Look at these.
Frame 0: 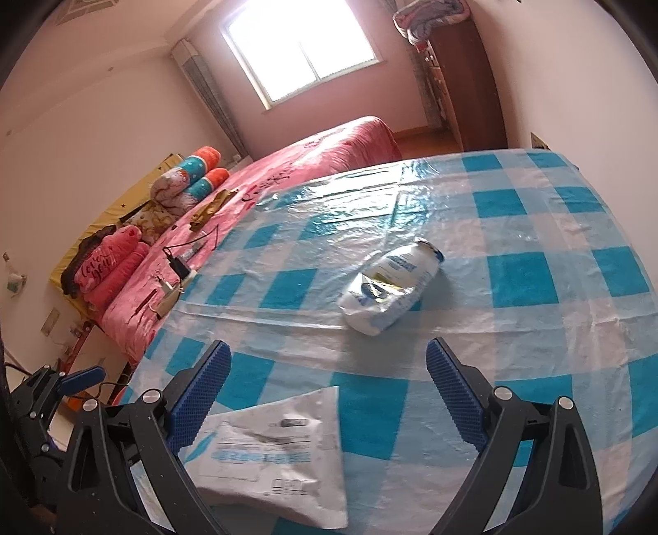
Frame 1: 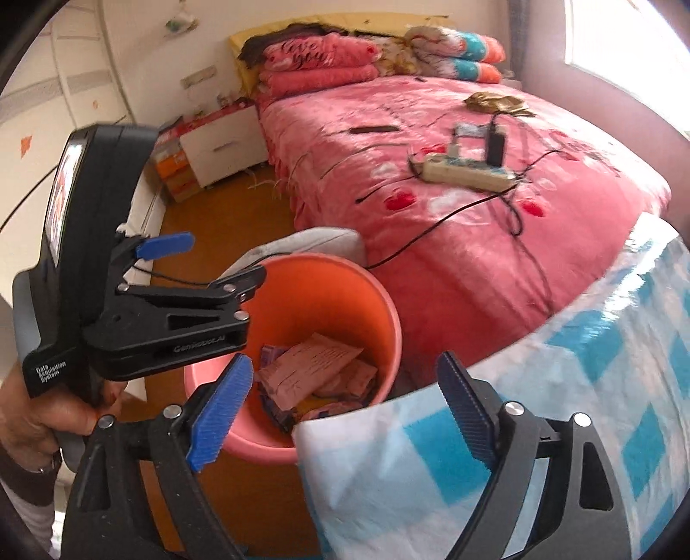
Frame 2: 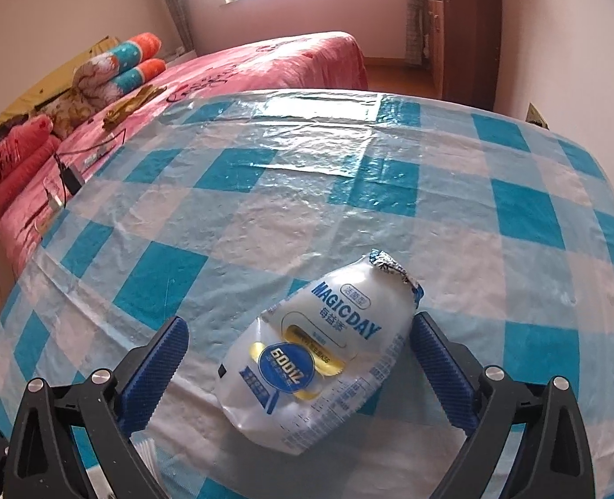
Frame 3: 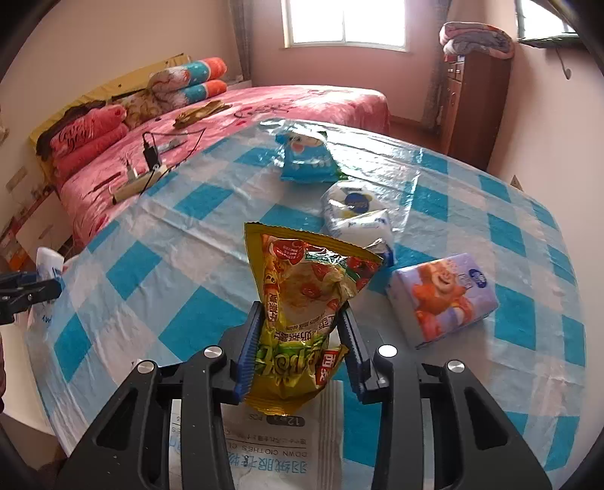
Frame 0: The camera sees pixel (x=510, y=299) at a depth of 15 cm.
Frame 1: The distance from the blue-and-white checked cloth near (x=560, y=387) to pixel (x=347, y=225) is 41 cm.
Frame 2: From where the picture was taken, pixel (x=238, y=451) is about 9 cm away.
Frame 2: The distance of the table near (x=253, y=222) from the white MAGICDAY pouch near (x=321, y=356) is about 10 cm.
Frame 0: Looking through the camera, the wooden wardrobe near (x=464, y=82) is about 98 cm away.
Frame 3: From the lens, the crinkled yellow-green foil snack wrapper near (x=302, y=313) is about 10 cm away.
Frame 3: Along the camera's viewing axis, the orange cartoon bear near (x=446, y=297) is 12 cm out.
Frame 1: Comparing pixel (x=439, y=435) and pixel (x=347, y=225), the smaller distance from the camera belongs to pixel (x=439, y=435).
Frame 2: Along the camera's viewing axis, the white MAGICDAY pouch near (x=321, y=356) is 10 cm out.
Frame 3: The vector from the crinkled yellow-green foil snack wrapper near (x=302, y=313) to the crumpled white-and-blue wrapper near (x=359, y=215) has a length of 12 cm.
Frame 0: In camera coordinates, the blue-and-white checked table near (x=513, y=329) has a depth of 14 cm.
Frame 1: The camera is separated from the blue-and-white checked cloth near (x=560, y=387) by 11 cm.
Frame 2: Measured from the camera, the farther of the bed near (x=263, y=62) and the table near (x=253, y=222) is the bed.
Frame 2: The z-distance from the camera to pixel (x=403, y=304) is 10 cm.
